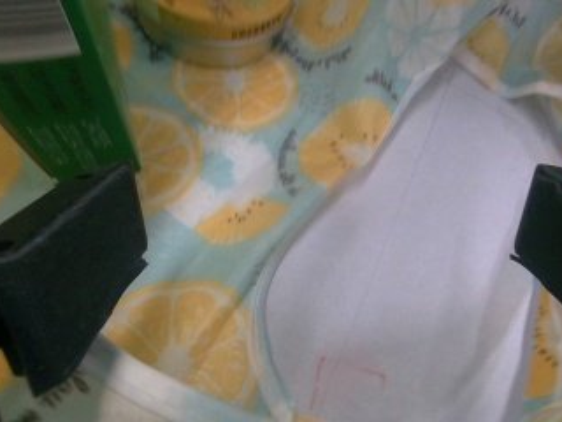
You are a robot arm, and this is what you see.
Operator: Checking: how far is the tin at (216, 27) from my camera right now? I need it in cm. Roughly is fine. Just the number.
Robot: 15
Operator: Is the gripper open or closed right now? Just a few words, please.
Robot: It is open.
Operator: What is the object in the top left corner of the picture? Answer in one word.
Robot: Box
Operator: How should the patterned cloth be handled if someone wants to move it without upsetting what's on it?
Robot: Take the items off it first, then lift the cloth gently by its edges.
